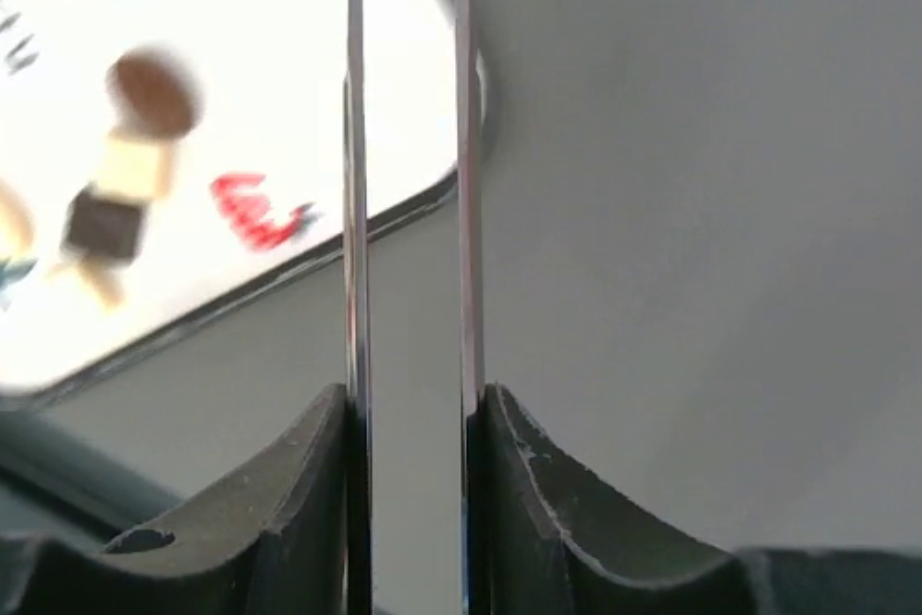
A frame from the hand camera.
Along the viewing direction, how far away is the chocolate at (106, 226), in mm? 293
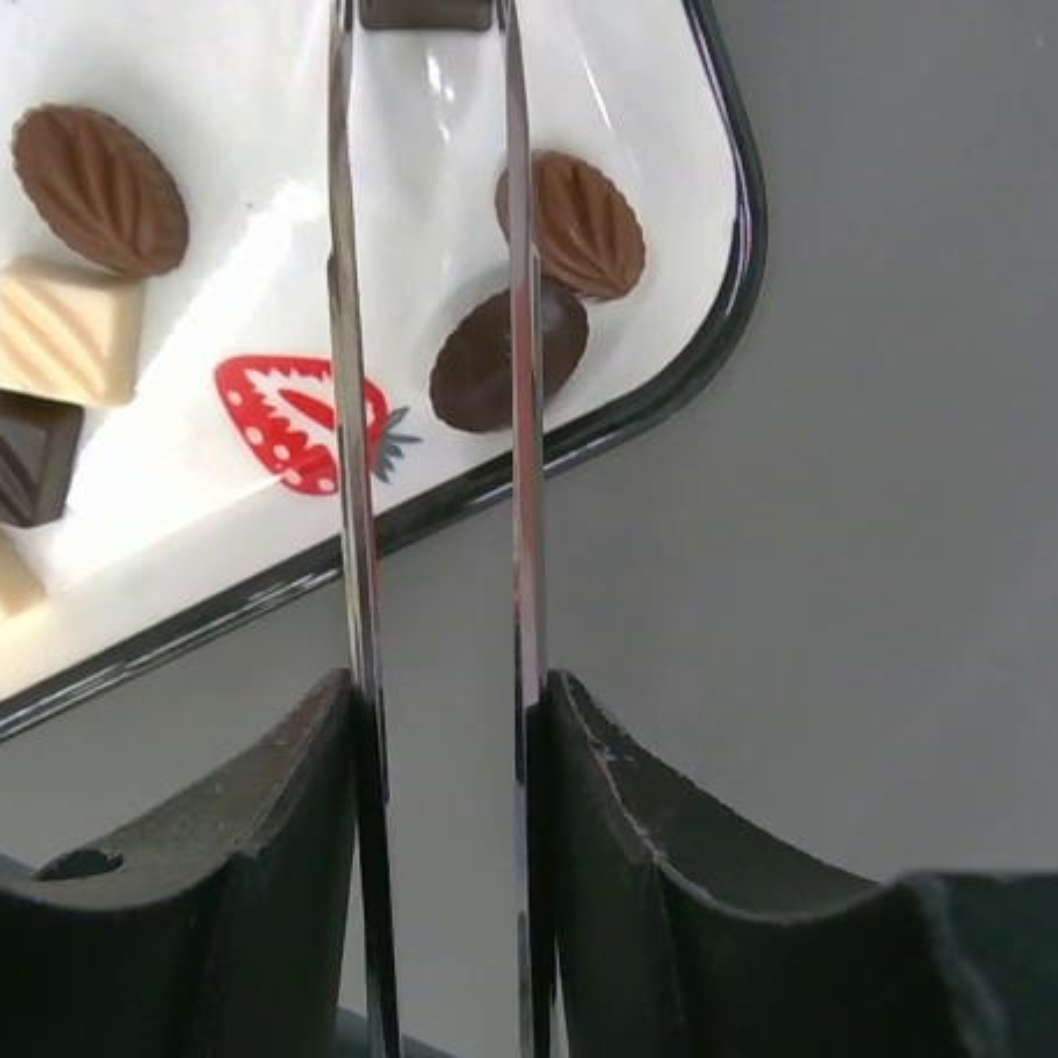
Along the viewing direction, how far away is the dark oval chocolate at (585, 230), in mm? 186
